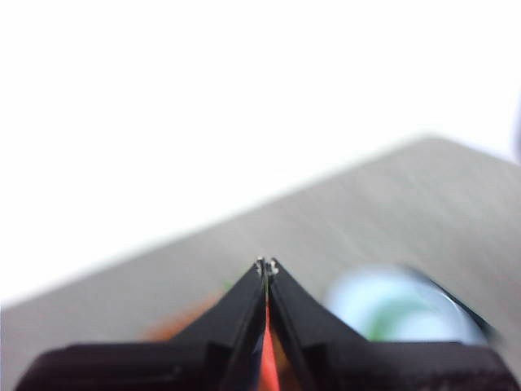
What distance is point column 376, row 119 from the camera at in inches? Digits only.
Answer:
39.9
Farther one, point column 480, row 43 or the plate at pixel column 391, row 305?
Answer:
point column 480, row 43
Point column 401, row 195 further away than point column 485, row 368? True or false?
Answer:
true
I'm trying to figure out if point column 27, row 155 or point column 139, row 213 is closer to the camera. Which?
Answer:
point column 27, row 155
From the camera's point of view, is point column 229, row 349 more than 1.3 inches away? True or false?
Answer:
true
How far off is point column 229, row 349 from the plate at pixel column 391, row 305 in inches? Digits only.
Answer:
23.5
